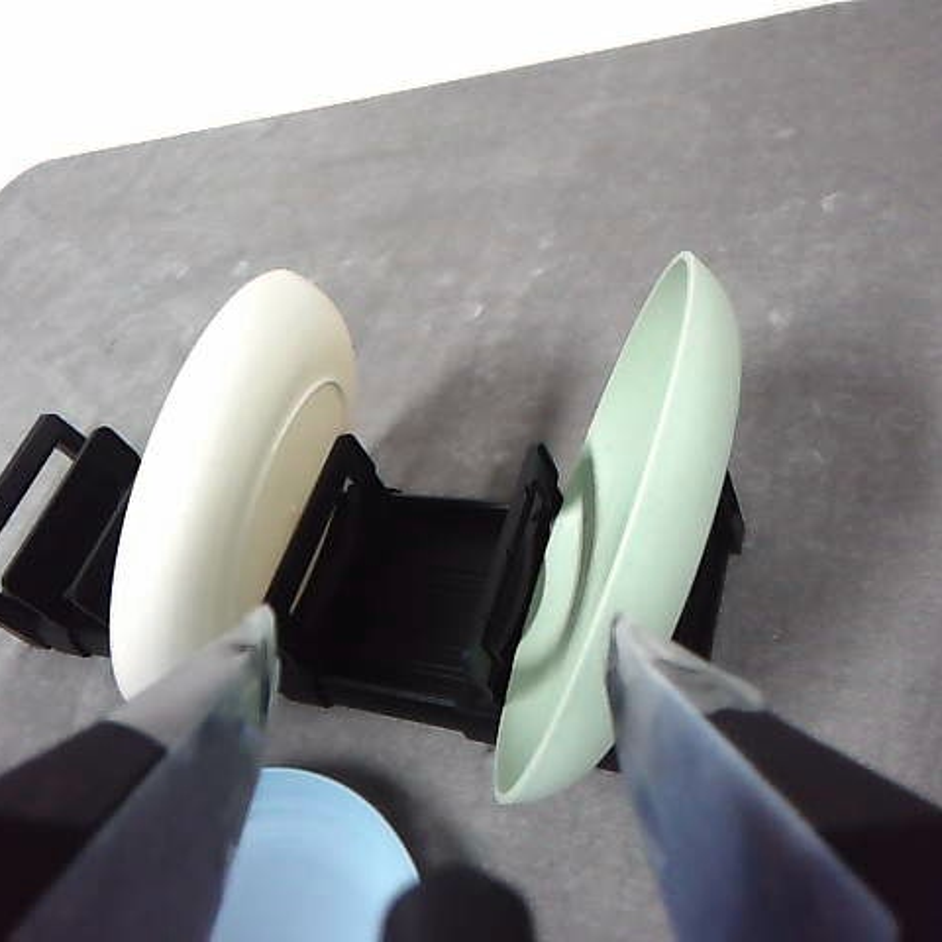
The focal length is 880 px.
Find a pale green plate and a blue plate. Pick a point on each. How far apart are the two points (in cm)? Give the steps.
Pale green plate: at (634, 528), depth ~ 21.9 cm
Blue plate: at (313, 864), depth ~ 38.3 cm
Gap in the image plane ~ 18.7 cm
Depth gap = 38.3 - 21.9 = 16.4 cm
Distance = sqrt(gap in the image plane**2 + depth gap**2) = sqrt(18.7**2 + 16.4**2) = 24.9 cm
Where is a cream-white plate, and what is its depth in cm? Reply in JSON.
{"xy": [224, 499], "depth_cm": 31.1}
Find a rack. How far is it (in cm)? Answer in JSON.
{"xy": [387, 587], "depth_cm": 45.1}
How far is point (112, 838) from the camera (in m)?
0.079
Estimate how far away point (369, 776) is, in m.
0.402
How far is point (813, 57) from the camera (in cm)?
56.2
